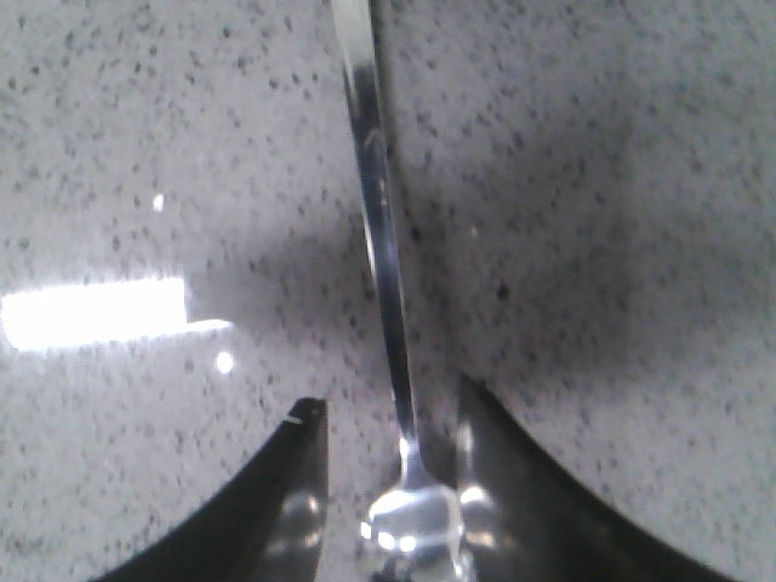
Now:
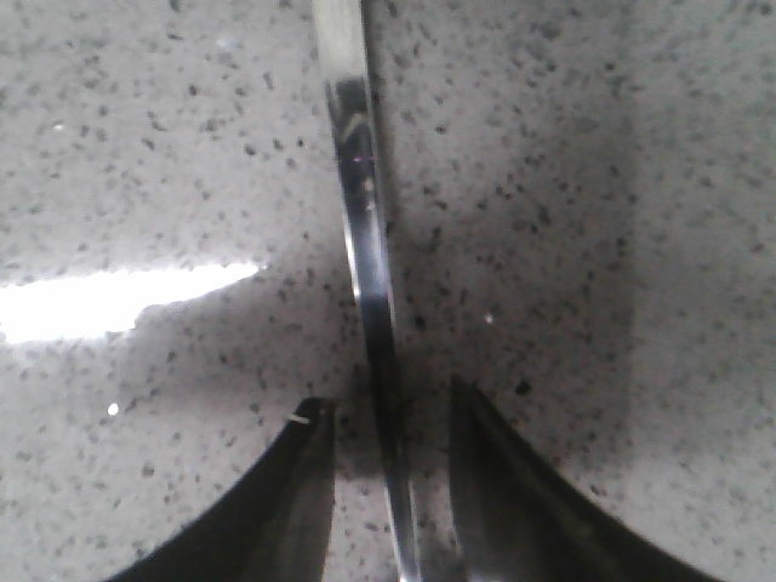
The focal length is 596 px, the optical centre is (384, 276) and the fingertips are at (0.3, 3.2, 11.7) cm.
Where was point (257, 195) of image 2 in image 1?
[279, 123]
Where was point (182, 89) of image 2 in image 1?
[217, 31]
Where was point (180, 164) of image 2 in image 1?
[215, 96]
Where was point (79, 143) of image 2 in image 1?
[133, 78]
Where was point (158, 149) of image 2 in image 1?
[198, 83]
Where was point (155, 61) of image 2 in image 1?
[196, 8]
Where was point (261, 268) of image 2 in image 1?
[283, 187]
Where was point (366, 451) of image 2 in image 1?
[373, 350]
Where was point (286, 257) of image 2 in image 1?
[304, 178]
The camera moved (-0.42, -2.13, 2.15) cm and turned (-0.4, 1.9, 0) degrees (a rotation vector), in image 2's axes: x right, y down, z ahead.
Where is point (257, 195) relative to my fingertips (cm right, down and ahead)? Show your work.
In image 1: (279, 123)
Lens distortion: small
Corrected for the turn = (279, 123) rotated by (0.4, -1.9, 0) degrees = (258, 118)
Shift in y = 118 - 195 = -77 px
Pixels from centre = 118 - 276 = -158 px
Depth = (focal length · move down - pixels from centre · move ahead) / shift = (596 · (-2.13) - (-158) · 2.15) / (-77) = (-1269.48 - (-339.7)) / (-77) = -929.78 / (-77) = 12.1 cm
Right of the camera = (x - centre x) · depth / focal length = (257 - 384) · 12.1 / 596 = -2.6 cm
Down from the camera = (y - centre y) · depth / focal length = (195 - 276) · 12.1 / 596 = -1.6 cm
From the fingertips = (right, down, depth) - fingertips = (-2.6, -1.6, 12.1) - (0.3, 3.2, 11.7) = (-2.9, -4.8, 0.4) cm
Between the fingers? no
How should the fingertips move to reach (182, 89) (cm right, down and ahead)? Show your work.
In image 1: (217, 31)
Lens distortion: small
Corrected for the turn = (217, 31) rotated by (0.4, -1.9, 0) degrees = (195, 24)
Shift in y = 24 - 89 = -65 px
Pixels from centre = 24 - 276 = -252 px
Depth = (focal length · move down - pixels from centre · move ahead) / shift = (596 · (-2.13) - (-252) · 2.15) / (-65) = (-1269.48 - (-541.8)) / (-65) = -727.68 / (-65) = 11.2 cm
Right of the camera = (x - centre x) · depth / focal length = (182 - 384) · 11.2 / 596 = -3.8 cm
Down from the camera = (y - centre y) · depth / focal length = (89 - 276) · 11.2 / 596 = -3.5 cm
From the fingertips = (right, down, depth) - fingertips = (-3.8, -3.5, 11.2) - (0.3, 3.2, 11.7) = (-4.1, -6.7, -0.5) cm
Between the fingers? no
